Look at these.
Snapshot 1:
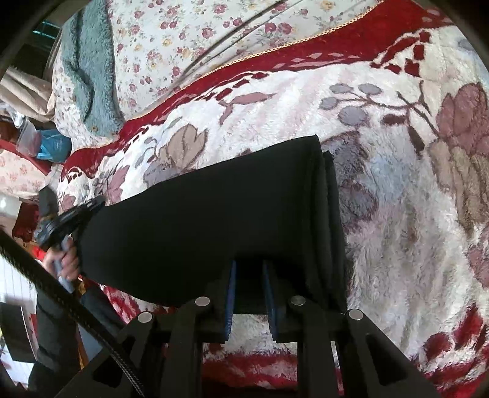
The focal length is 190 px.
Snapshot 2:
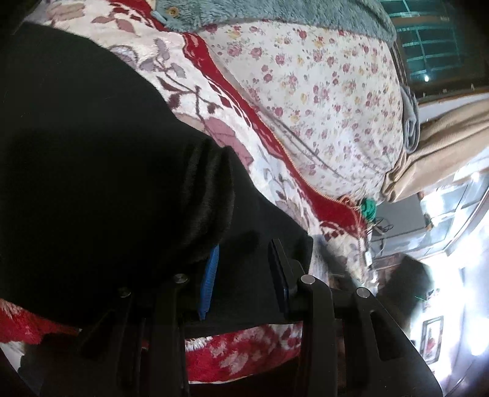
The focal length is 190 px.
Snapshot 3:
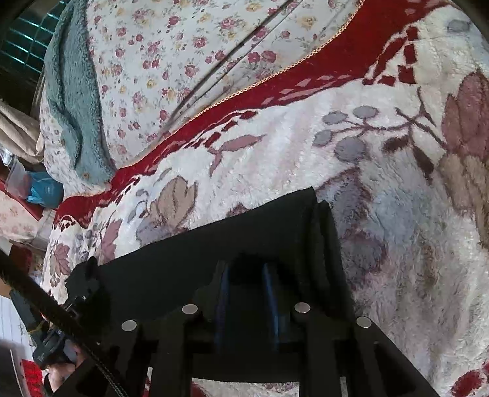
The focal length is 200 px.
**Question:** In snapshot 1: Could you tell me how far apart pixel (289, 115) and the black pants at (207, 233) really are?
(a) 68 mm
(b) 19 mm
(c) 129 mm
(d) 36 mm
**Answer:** c

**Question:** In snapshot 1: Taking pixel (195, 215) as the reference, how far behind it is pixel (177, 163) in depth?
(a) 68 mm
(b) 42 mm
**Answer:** a

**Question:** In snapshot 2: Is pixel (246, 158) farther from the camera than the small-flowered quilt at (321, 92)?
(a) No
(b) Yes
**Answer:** a

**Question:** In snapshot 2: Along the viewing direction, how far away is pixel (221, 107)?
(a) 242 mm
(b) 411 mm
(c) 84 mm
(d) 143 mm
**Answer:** a

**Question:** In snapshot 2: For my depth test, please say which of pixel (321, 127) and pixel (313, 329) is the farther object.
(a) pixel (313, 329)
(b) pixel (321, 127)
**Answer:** b

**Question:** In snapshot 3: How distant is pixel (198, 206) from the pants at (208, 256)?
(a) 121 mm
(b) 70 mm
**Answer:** b

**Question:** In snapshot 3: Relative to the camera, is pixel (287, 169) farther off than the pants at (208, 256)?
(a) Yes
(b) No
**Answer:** a

